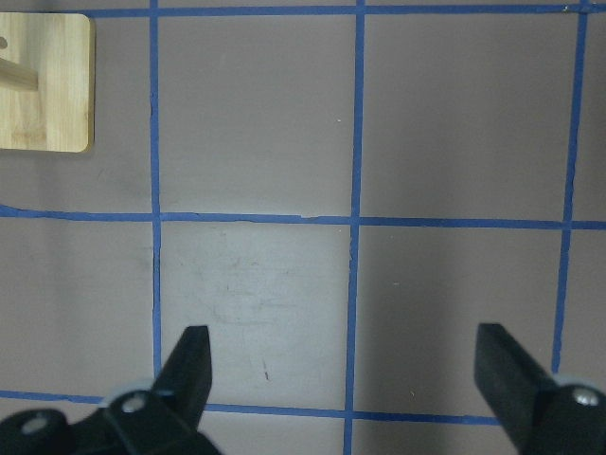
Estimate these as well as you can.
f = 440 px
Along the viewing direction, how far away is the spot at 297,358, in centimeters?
54.1 centimeters
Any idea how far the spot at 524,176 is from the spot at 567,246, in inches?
3.7 inches
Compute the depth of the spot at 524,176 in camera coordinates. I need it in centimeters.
50.2 centimeters
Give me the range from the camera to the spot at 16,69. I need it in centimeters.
48.9 centimeters
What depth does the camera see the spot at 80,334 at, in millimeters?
557 millimeters
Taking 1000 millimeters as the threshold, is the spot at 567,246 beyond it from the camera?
No
